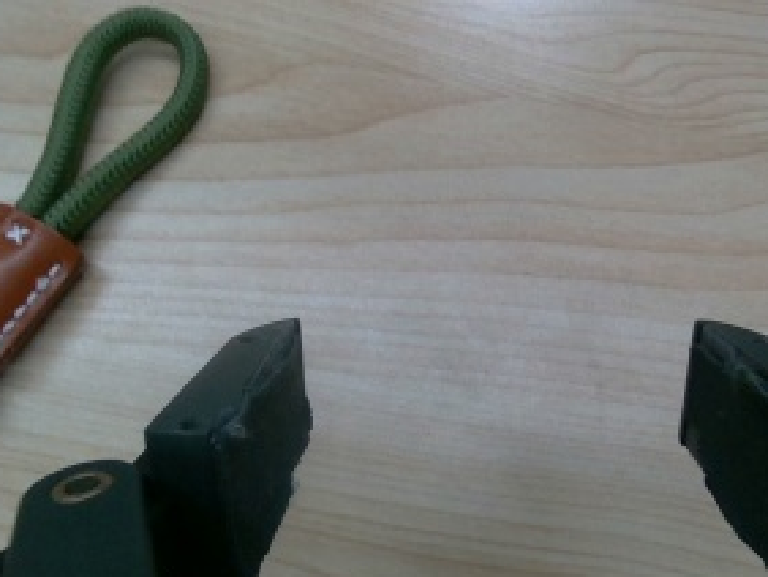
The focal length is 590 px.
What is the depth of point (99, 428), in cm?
12.9
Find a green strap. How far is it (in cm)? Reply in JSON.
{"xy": [66, 200], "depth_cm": 13.4}
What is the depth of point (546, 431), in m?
0.140
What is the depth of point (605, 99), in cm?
17.1
